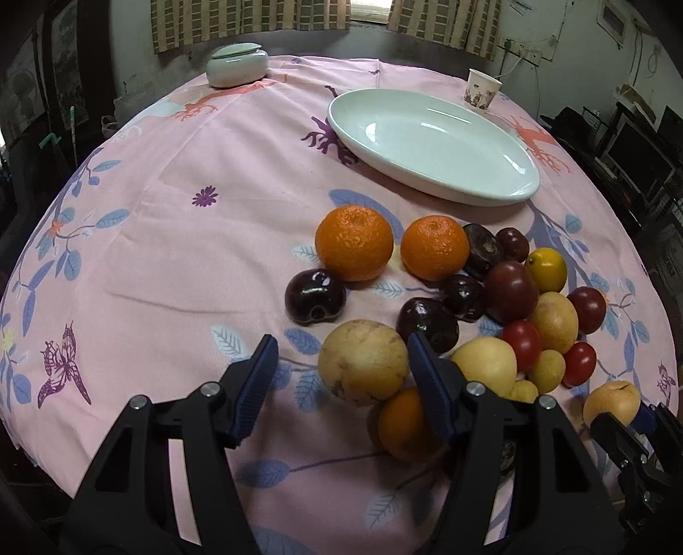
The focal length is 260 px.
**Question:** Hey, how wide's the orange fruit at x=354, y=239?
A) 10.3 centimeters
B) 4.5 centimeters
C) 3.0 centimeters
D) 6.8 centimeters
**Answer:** B)

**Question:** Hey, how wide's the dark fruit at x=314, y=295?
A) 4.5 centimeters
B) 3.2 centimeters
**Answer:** B)

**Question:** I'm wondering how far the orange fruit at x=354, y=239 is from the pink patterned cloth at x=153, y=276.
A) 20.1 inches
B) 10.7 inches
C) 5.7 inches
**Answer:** C)

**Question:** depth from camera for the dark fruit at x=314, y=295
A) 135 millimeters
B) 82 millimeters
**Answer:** A)

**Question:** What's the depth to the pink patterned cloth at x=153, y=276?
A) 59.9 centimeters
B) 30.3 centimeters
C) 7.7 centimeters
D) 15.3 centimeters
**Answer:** D)

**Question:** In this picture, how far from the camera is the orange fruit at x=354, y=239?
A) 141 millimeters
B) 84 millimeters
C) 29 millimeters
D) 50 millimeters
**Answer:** A)

